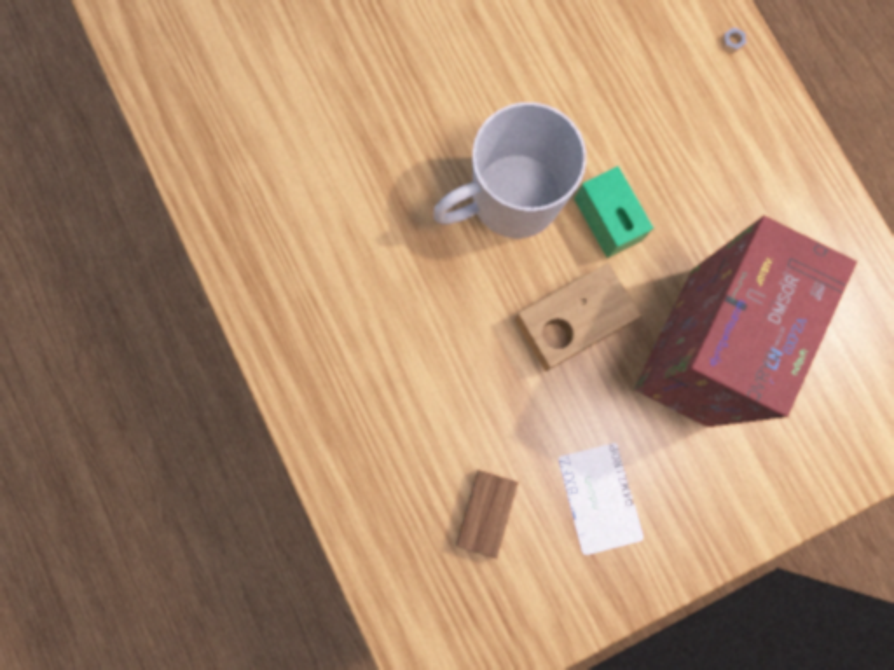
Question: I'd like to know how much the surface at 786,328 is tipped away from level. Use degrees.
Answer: 0 deg

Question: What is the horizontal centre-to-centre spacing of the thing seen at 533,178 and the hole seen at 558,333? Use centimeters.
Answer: 14 cm

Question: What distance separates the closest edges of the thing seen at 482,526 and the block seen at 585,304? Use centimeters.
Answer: 10 cm

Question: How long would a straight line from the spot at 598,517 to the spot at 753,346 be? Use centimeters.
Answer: 22 cm

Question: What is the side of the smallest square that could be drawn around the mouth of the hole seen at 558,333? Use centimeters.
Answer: 3 cm

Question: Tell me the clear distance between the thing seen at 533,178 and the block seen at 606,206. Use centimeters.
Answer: 1 cm

